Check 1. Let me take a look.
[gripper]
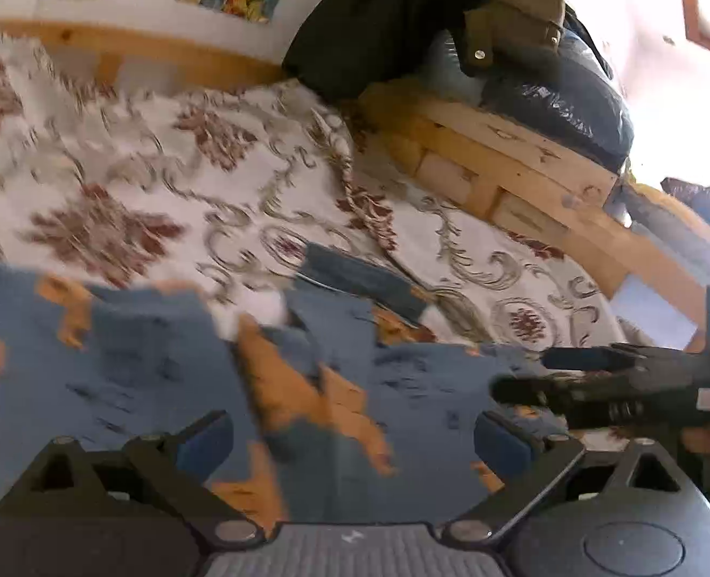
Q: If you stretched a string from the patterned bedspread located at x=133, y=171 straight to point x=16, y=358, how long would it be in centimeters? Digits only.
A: 33.9
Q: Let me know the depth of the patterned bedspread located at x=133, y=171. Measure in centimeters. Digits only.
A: 42.5
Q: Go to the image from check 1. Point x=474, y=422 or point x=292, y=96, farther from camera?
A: point x=292, y=96
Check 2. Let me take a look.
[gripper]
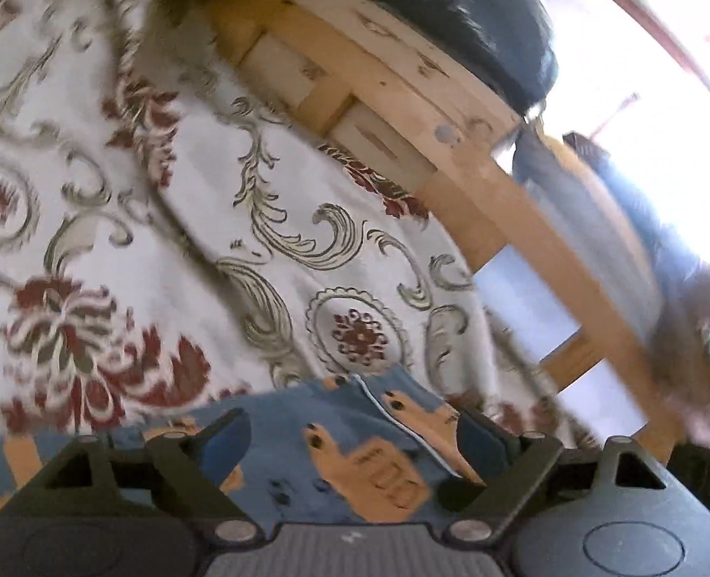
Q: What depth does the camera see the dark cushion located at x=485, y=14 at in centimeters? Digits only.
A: 38.2
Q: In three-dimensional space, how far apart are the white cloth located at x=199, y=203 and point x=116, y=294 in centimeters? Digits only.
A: 11.7
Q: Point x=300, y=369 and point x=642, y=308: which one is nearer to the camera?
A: point x=300, y=369
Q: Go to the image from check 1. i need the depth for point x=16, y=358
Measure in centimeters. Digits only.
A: 15.4
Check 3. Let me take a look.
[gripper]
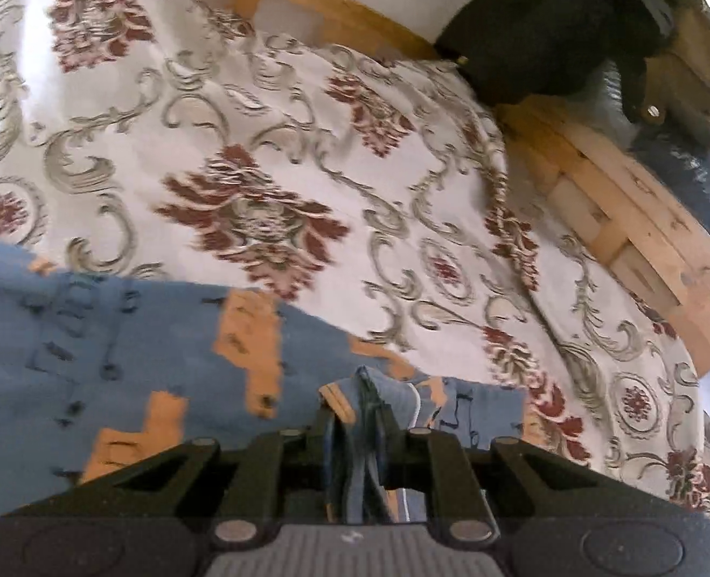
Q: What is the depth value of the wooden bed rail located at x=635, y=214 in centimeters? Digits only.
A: 55.9
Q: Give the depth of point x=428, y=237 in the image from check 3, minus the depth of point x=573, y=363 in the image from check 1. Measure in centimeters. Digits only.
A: 15.6
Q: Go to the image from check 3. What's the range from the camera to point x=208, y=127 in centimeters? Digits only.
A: 35.3
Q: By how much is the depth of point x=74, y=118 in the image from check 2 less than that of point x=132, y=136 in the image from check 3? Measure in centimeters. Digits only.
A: 4.2
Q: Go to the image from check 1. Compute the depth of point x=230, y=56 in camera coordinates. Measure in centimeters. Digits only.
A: 72.0
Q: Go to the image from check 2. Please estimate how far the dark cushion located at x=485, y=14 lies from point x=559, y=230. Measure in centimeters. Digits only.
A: 28.0
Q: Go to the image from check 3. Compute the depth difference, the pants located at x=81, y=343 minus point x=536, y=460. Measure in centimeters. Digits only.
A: 7.9
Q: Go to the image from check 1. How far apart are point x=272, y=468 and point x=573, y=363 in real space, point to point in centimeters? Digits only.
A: 23.8
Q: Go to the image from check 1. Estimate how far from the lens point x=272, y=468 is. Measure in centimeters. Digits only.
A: 18.4
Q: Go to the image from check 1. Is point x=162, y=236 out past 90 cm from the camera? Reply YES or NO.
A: NO
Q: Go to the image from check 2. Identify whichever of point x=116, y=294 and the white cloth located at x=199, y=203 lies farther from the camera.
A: white cloth located at x=199, y=203
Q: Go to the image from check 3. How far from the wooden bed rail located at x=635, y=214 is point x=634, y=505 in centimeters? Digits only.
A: 68.6
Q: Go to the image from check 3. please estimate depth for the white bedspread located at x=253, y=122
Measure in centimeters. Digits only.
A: 37.8
